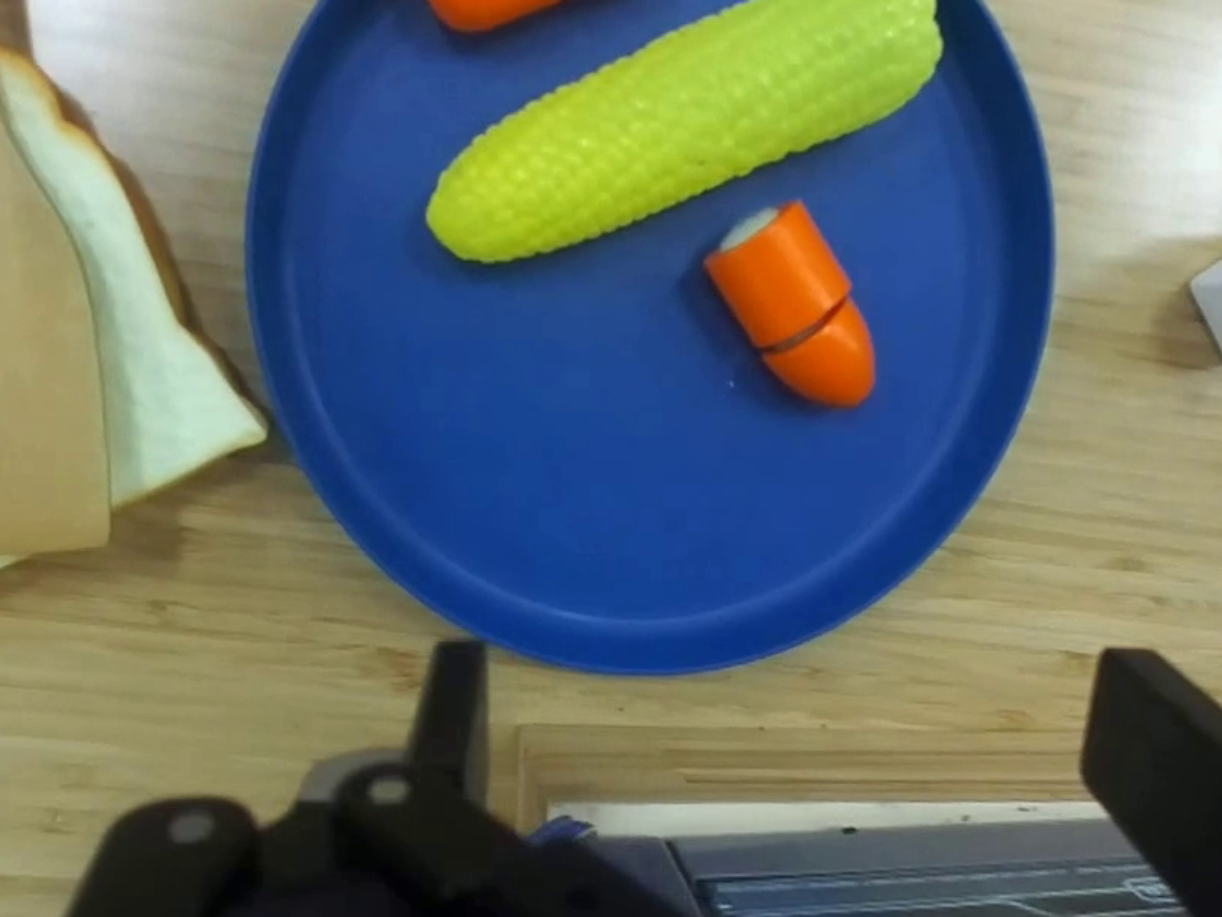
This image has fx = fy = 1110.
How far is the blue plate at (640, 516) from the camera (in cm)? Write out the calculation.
Physical size ≈ 24.2 cm
Opposite edges: (257, 336), (1044, 336)
Size in the image = 1044 - 257 = 787 px
Distance from the camera = focal length · physical size / size in the image = 1110 · 24.2 / 787 = 34.1 cm
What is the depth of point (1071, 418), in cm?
37.7
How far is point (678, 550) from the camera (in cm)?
36.1
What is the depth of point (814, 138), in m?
0.314
